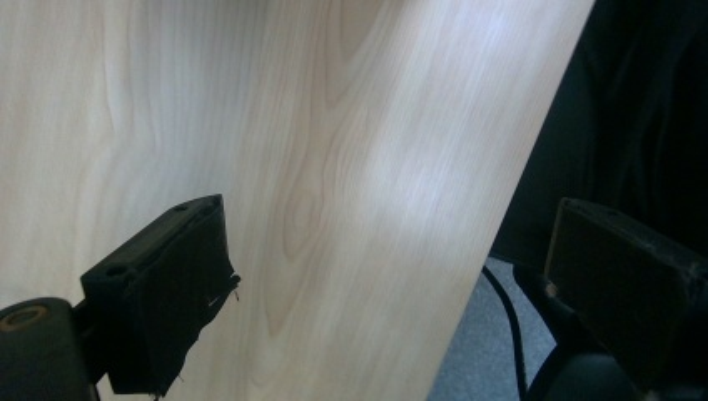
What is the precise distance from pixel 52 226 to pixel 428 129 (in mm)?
241

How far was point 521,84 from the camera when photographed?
21.7 centimetres

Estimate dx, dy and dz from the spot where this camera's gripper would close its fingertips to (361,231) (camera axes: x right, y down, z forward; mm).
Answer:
(-5, 12, 121)

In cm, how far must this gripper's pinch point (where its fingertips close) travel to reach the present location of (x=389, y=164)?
11.6

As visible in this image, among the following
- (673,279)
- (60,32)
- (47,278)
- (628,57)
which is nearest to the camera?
(673,279)

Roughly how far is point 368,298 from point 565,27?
0.206m

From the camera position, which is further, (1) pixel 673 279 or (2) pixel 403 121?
(2) pixel 403 121

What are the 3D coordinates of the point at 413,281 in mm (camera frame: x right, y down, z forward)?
(40, 54, 245)

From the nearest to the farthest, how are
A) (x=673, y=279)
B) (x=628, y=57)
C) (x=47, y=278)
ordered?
(x=673, y=279) → (x=47, y=278) → (x=628, y=57)

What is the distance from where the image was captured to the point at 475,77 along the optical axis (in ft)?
0.705

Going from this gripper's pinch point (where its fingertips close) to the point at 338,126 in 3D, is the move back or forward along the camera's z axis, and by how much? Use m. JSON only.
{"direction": "forward", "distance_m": 0.104}

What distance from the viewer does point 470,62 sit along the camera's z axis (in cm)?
21.3

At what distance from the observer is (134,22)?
199 mm

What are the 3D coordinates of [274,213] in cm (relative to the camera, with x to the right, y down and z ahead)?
(-5.0, 0.8, 22.8)

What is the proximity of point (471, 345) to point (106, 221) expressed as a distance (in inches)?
32.81

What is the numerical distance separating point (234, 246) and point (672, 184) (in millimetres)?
331

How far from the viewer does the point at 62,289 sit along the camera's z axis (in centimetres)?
23.5

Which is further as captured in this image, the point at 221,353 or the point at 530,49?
the point at 221,353

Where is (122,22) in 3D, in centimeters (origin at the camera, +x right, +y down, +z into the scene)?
(-12.8, -9.9, 19.9)

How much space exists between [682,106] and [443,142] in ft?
0.649

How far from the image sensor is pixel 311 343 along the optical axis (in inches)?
9.92

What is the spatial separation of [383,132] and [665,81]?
0.226 meters

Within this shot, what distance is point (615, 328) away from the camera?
74mm

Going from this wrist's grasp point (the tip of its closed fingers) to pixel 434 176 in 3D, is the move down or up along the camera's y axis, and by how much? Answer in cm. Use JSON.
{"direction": "up", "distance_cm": 2.3}

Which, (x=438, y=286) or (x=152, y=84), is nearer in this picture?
(x=152, y=84)

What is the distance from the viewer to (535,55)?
8.41 inches

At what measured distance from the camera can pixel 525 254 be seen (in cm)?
32.1
